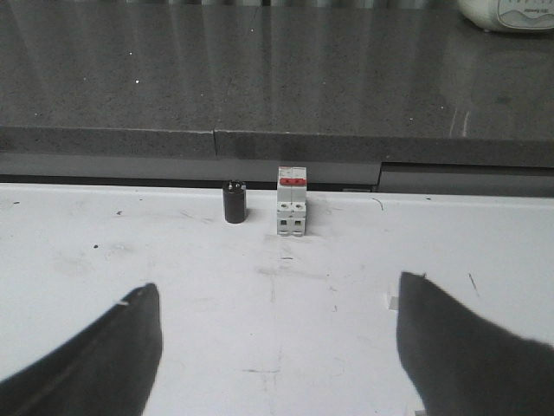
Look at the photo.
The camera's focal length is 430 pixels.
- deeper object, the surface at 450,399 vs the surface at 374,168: the surface at 374,168
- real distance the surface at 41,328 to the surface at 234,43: 23.6 inches
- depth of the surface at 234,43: 32.4 inches
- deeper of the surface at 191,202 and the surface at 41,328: the surface at 191,202
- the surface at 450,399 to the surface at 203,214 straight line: 19.7 inches
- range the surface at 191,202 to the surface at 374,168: 10.2 inches
